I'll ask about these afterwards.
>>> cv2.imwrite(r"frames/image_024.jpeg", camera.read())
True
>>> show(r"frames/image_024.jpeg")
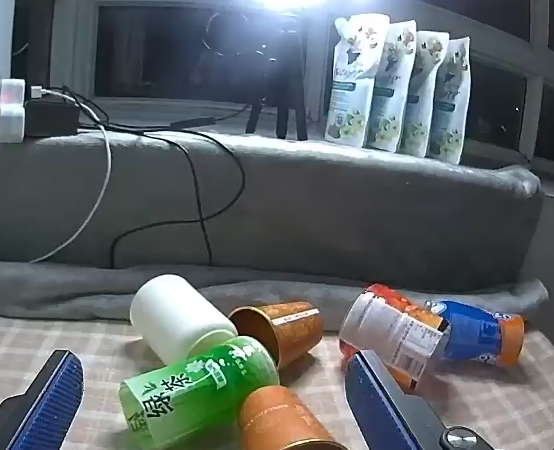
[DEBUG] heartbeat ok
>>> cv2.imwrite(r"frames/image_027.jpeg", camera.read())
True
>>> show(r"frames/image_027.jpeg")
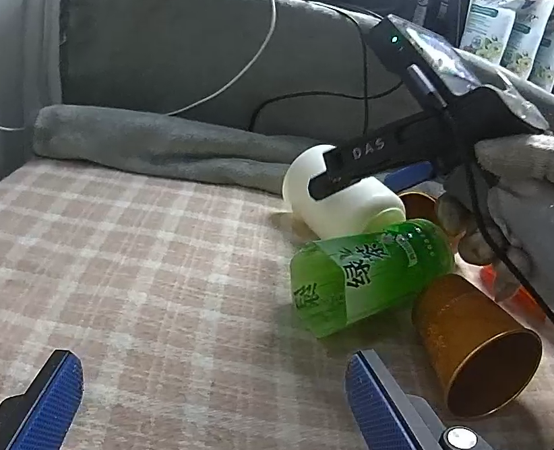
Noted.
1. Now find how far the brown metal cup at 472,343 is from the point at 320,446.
About 99 mm
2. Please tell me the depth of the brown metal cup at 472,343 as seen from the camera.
About 205 mm
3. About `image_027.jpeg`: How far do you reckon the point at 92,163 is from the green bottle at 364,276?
About 292 mm
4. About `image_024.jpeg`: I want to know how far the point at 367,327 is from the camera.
About 377 mm
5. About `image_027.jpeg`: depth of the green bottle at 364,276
About 243 mm
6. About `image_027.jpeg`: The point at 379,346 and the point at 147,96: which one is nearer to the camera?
The point at 379,346
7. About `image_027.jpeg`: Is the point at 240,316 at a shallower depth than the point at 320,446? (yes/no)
No
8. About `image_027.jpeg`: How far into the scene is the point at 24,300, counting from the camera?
About 218 mm
